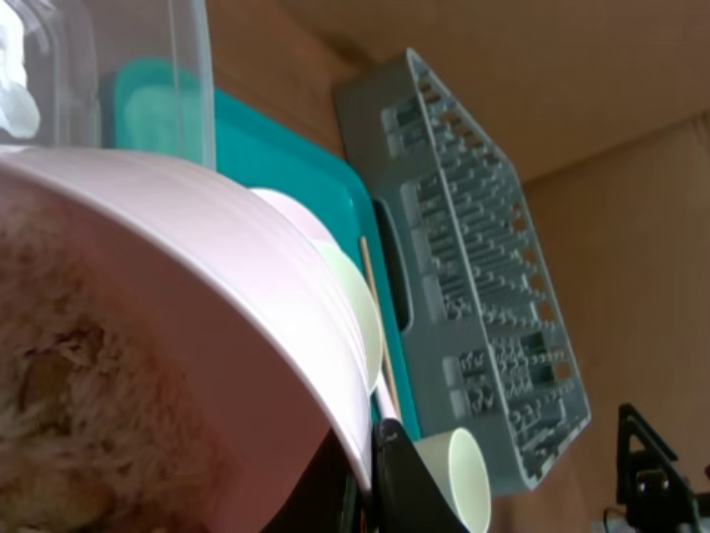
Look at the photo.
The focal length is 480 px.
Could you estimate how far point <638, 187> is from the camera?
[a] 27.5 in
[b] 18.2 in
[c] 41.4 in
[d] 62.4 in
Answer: [c] 41.4 in
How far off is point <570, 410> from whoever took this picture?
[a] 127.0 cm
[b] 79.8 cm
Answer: [b] 79.8 cm
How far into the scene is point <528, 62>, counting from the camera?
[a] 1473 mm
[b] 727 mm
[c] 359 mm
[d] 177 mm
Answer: [b] 727 mm
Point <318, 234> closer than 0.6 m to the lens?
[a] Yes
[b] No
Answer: [a] Yes
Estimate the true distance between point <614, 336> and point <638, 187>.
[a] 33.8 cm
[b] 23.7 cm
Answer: [a] 33.8 cm
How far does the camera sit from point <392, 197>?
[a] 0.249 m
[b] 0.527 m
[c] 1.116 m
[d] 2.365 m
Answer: [b] 0.527 m
